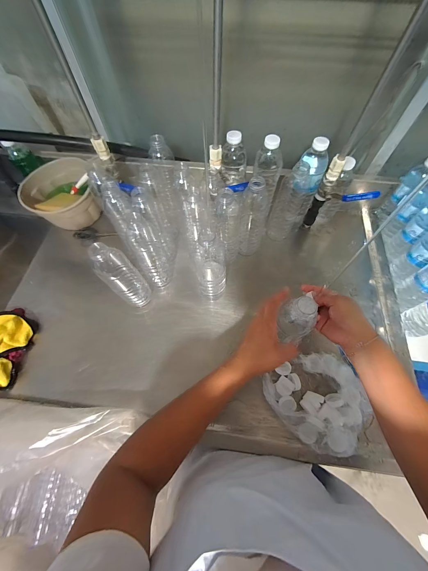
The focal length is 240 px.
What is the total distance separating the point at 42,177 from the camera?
2.004 ft

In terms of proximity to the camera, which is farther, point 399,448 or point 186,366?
point 186,366

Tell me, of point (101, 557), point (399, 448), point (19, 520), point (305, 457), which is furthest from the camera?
point (19, 520)

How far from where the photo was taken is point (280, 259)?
0.789m

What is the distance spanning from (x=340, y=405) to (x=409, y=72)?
647 millimetres

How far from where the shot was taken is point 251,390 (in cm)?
47.5

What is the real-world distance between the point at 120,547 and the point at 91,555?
2.2 cm

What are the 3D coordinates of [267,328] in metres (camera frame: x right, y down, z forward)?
(0.084, 0.068, 0.374)

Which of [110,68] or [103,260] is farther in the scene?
[110,68]

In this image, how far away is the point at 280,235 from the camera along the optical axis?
0.616m

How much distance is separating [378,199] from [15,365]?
0.934 meters

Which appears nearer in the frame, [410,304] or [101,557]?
[101,557]

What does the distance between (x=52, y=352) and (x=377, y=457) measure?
2.219 ft

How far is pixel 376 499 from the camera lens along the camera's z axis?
3.305 feet

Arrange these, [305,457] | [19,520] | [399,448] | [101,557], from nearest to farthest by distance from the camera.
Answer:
1. [101,557]
2. [399,448]
3. [305,457]
4. [19,520]

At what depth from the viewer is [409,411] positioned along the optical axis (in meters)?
0.311

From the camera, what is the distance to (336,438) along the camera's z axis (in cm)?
40.8

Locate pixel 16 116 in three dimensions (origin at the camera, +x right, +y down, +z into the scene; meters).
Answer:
(-0.530, -0.453, 0.636)

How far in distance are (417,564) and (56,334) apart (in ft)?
2.167

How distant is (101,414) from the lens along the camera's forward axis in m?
0.423

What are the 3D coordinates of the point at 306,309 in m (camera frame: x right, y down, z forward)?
(0.130, 0.034, 0.333)

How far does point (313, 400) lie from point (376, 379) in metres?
0.135

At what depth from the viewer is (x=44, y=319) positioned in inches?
22.01
